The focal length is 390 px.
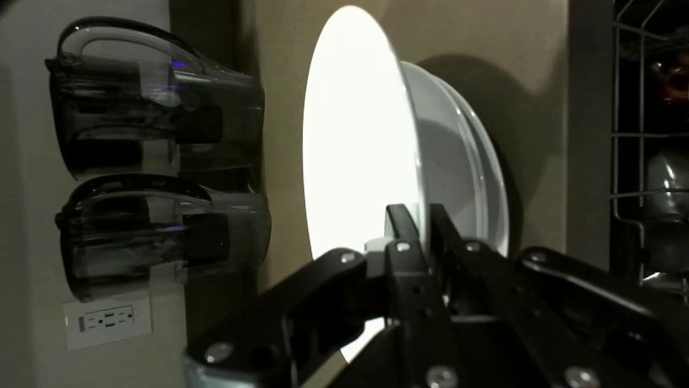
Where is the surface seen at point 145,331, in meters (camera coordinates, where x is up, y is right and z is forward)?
(-0.237, -0.350, 0.686)

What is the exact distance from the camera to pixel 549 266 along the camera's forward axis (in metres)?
0.117

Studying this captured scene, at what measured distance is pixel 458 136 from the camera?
203 mm

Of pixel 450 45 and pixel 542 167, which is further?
pixel 450 45

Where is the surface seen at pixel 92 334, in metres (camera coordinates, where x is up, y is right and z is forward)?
(-0.229, -0.417, 0.647)

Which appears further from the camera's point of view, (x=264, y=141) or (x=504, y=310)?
(x=264, y=141)

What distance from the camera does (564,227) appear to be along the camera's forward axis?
0.192 meters

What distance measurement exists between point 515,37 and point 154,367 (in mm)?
760

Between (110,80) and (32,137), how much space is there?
0.695 ft

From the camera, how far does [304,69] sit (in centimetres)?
46.1

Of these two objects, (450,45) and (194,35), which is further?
(194,35)

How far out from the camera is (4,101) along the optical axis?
0.587m

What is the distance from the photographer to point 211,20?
72.0cm

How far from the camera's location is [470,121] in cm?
20.9

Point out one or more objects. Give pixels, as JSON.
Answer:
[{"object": "white plate", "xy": [358, 134]}]

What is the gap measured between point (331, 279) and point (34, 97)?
2.319ft

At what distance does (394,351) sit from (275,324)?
0.028 m

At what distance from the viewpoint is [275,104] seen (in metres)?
0.558
